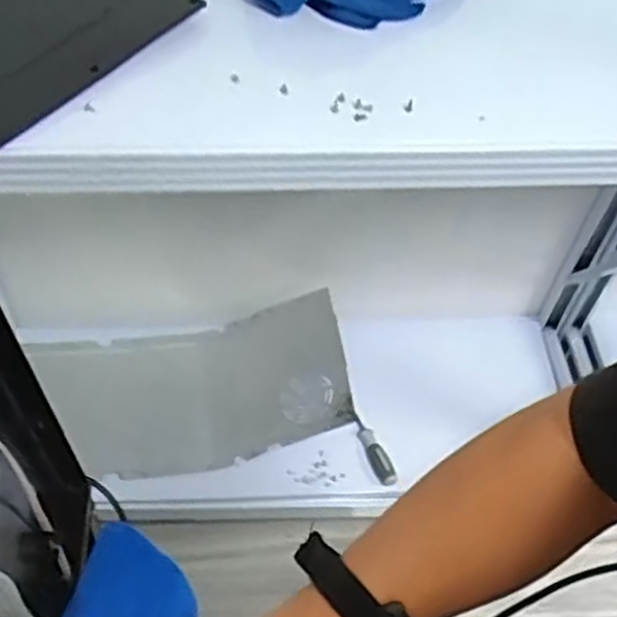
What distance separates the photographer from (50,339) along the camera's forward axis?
4.913 ft

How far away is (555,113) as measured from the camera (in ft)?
3.344

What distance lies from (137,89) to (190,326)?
766 mm

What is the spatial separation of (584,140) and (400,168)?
370 mm

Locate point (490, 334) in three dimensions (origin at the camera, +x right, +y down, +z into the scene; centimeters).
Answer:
(37.6, 5.6, 164.2)

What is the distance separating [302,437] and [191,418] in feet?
0.683

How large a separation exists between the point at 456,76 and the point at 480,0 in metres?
0.084

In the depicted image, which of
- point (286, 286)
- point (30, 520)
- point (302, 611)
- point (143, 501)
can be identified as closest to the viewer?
point (302, 611)

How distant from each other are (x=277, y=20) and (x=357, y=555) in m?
0.665

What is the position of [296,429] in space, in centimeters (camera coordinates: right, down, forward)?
(-2.2, 21.6, 138.4)

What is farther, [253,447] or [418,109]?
[253,447]

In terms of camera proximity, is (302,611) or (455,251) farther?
(455,251)

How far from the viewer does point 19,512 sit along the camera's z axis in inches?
24.70

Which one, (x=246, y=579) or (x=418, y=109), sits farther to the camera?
(x=246, y=579)

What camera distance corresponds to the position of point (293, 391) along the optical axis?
4.699 feet

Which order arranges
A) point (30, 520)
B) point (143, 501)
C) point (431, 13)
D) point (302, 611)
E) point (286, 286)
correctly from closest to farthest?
1. point (302, 611)
2. point (30, 520)
3. point (431, 13)
4. point (143, 501)
5. point (286, 286)

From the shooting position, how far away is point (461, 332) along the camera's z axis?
1635 mm

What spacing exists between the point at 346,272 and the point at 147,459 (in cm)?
50.4

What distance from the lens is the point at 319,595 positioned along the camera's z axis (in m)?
0.417

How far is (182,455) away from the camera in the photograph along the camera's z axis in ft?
4.530

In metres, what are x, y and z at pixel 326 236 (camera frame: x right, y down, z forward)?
(0.029, -0.122, 1.388)

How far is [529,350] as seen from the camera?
166.1cm

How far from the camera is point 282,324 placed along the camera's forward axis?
4.986ft
